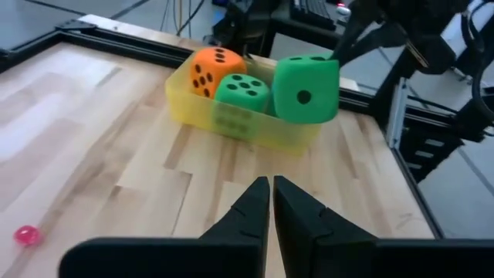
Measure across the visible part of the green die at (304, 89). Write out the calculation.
True size ≈ 8.3 cm
Edges: (272, 89), (338, 89)
Size in pixels = 338 - 272 = 66 px
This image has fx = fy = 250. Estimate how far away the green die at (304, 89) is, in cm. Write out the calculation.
Depth = focal length × true size / size in pixels = 250 × 8.3 / 66 = 31.4 cm
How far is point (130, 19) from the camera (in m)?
2.811
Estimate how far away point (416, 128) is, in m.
0.599
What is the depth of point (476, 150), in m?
2.302
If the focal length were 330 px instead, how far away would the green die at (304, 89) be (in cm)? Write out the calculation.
Depth = focal length × true size / size in pixels = 330 × 8.3 / 66 = 41.5 cm
